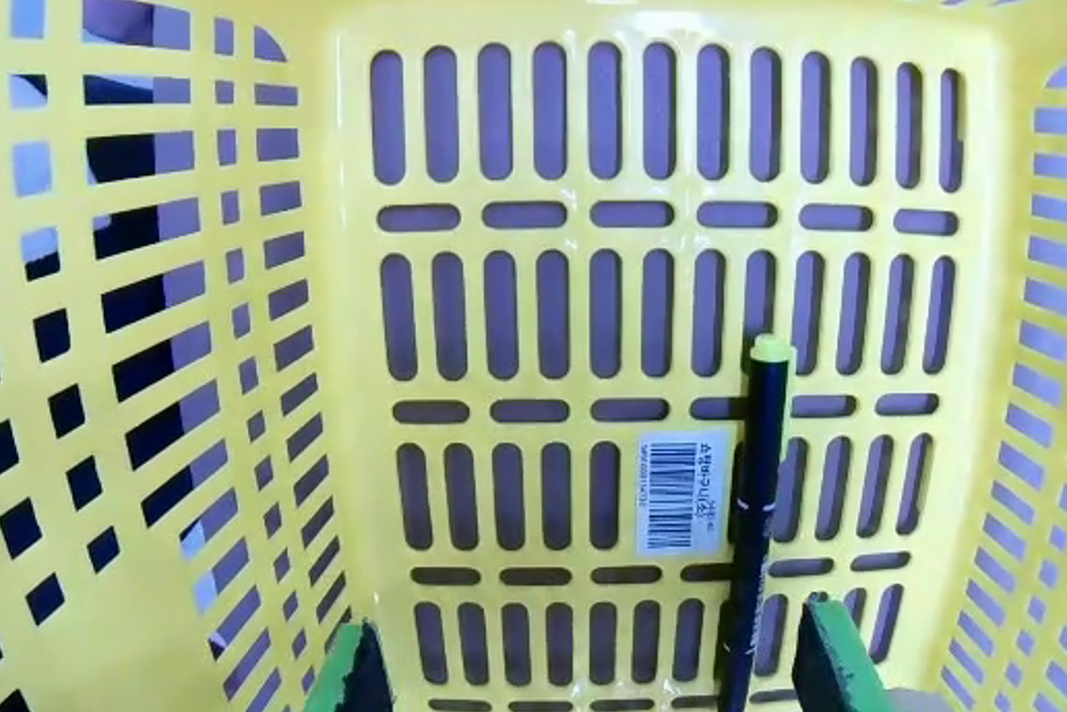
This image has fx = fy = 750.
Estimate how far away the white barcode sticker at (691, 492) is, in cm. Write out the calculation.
Actual size ≈ 2.5 cm
Edges: (637, 492), (724, 492)
Size in pixels = 724 - 637 = 87 px
Depth = focal length × actual size / size in pixels = 750 × 2.5 / 87 = 21.6 cm
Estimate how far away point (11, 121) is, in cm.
7.6
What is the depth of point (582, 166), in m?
0.183
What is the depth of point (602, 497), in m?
0.215
